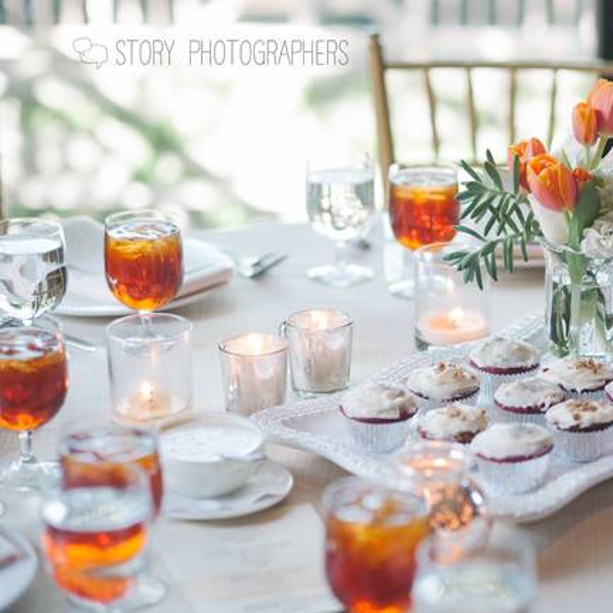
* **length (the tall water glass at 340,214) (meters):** 0.14
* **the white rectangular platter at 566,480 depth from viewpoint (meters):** 1.79
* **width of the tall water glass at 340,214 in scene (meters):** 0.07
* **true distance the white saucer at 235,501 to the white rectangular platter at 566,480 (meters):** 0.28
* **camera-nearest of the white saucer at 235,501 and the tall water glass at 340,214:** white saucer
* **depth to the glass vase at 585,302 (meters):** 2.03
